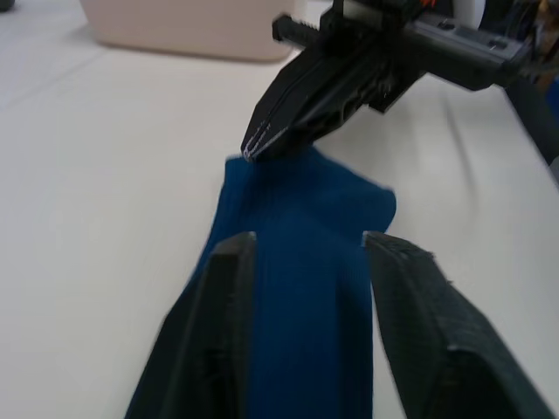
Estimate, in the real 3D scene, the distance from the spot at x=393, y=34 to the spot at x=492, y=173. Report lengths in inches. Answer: 5.0 inches
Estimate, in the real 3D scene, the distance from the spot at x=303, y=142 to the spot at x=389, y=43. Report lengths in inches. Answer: 2.2 inches
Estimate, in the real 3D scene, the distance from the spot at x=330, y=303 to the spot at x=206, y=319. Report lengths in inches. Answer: 2.4 inches
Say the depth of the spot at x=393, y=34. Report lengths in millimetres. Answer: Estimated at 139 millimetres.
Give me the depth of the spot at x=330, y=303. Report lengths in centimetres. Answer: The camera is 11.3 centimetres from the spot at x=330, y=303.
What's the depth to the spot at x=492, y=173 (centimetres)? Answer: Maybe 21.7 centimetres.
